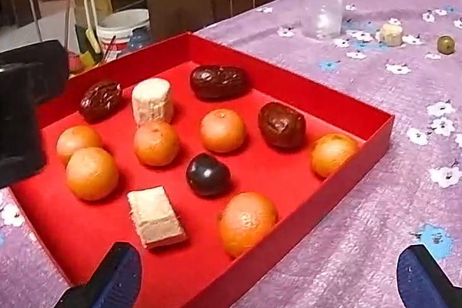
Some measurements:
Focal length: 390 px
Prompt: The dark round fruit at pixel <208, 175> vs the tray at pixel <183, 284>: which is smaller in real life?
Response: The dark round fruit.

Prompt: The big dark date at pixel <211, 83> is the goal; which way does the tray at pixel <183, 284> move relative to the camera: farther or closer?
Response: Farther.

Prompt: Picture-wise, is the big dark date up or down from the tray at pixel <183, 284>?
Response: Up.

Prompt: Which way does the tray at pixel <183, 284> have to go in the picture to reach the dark round fruit at pixel <208, 175>? Up or down?
Response: Up.

